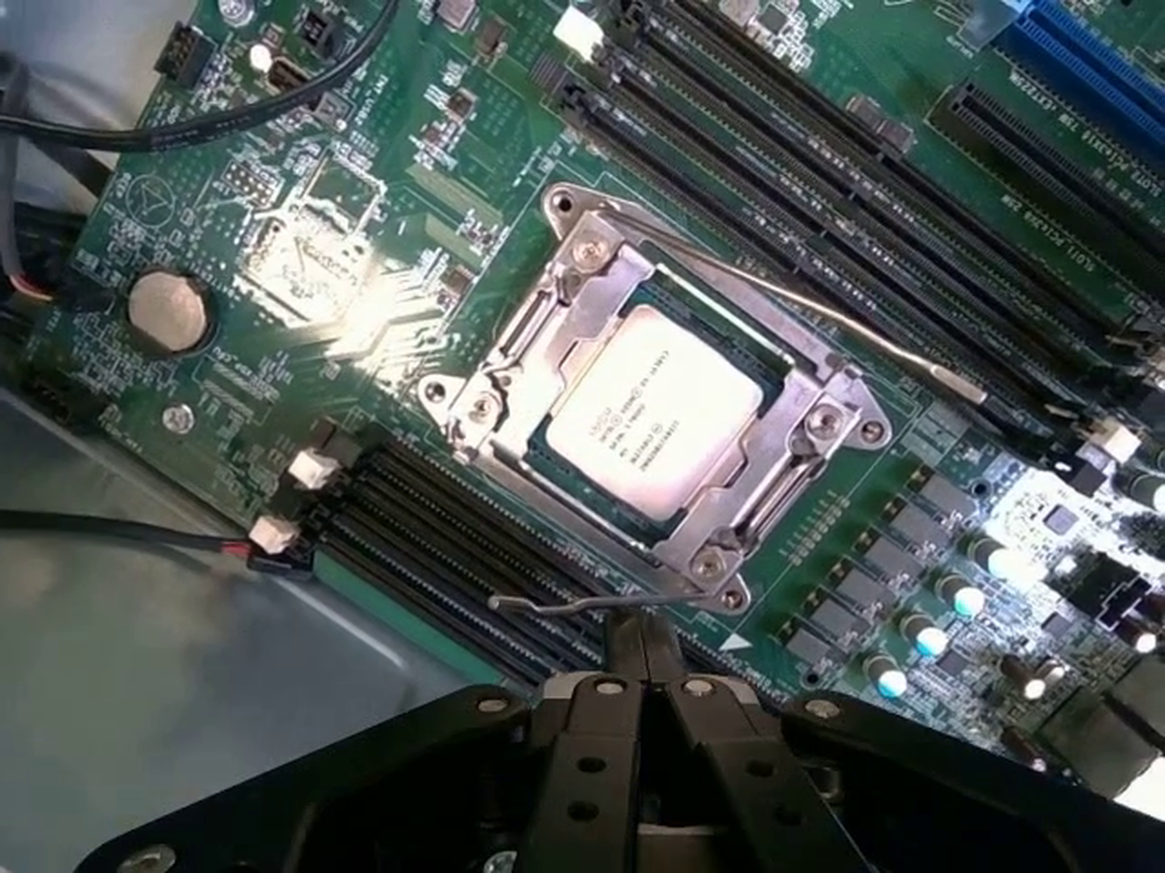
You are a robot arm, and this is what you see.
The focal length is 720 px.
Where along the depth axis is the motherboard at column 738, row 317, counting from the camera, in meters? 0.169 m.
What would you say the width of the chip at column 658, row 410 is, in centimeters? 3.9 cm.
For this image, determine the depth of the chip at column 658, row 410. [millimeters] 171 mm.
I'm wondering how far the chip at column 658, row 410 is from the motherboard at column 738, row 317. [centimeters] 2.9 cm.
